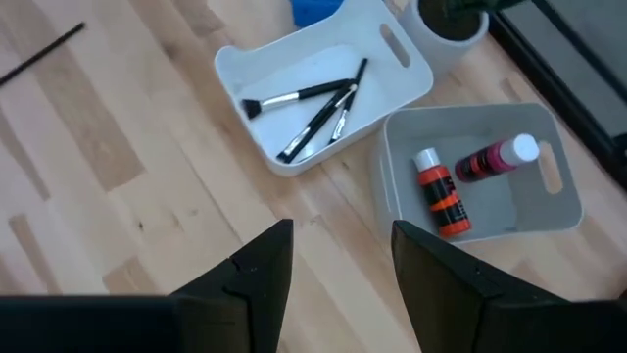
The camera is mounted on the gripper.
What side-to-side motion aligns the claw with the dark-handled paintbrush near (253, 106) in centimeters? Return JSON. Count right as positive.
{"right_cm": -8.0}
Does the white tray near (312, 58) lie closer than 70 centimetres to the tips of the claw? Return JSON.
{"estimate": true}
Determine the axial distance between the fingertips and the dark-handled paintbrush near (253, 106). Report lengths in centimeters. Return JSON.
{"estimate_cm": 27.3}
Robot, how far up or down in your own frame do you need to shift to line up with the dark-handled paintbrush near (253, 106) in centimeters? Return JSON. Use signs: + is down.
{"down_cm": -0.5}
